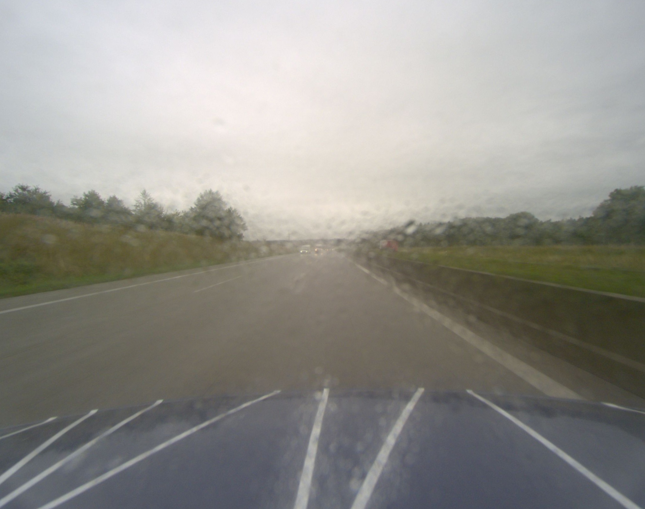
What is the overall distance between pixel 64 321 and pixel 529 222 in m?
67.8

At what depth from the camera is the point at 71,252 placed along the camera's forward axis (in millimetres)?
19117

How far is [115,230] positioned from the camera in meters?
30.5

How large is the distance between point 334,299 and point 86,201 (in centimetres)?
5426

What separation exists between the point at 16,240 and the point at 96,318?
654 inches

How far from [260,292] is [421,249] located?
7384 centimetres

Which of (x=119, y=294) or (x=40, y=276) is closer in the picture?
(x=119, y=294)

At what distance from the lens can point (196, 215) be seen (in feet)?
166

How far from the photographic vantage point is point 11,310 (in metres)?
8.51

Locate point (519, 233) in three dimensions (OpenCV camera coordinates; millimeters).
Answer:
(39879, -4246, 55682)

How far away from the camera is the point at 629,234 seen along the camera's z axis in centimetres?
3517

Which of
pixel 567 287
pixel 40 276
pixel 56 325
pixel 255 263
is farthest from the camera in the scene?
pixel 255 263

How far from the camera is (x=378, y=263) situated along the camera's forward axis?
17100mm

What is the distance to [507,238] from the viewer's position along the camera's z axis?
58318mm

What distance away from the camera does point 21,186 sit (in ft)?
128

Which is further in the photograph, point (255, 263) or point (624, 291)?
point (255, 263)

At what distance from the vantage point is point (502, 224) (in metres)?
57.7

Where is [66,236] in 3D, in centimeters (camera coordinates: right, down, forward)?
(-2012, -140, 2217)

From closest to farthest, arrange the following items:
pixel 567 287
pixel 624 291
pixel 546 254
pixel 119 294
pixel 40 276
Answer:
1. pixel 624 291
2. pixel 567 287
3. pixel 119 294
4. pixel 40 276
5. pixel 546 254

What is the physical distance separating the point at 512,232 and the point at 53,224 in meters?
72.9

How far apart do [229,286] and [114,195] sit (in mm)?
52307

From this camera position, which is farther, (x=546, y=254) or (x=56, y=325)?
(x=546, y=254)

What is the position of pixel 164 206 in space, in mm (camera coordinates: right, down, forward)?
(-35504, -10856, 62993)
